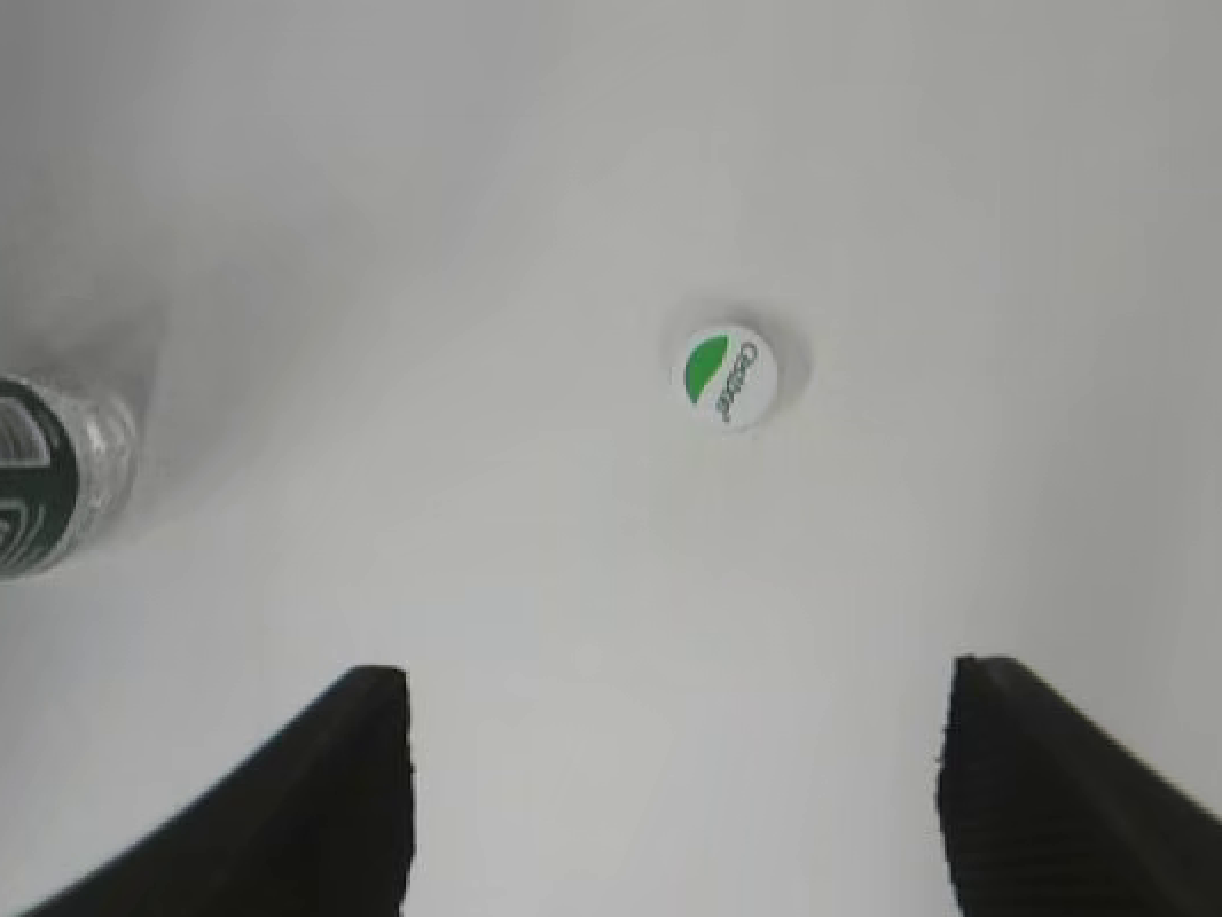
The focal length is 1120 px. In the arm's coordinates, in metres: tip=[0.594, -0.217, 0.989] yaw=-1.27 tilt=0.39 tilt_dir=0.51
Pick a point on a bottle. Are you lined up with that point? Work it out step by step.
Bottle: pixel (40, 448)
Spot straight below the gripper: (729, 563)
Gap right in the picture: about -0.178 m
Gap up in the picture: about 0.034 m
Picture right, in the arm's axes = (cos(yaw), sin(yaw)) = (cos(-1.27), sin(-1.27)) = (0.296, -0.955)
Picture up, in the arm's axes = (-sin(yaw), cos(yaw)) = (0.955, 0.296)
Move = gap right * picture right + gap up * picture up = -0.178 * (0.296, -0.955) + 0.034 * (0.955, 0.296) = (-0.020, 0.180) m
Goal = tip + move = (0.594, -0.217) + (-0.020, 0.180) = (0.574, -0.037) m
Distance to move = sqrt((-0.020)^2 + 0.180^2) = 0.181 m
Lined up (within 0.02 m)? 0.181 >= 0.02, so no
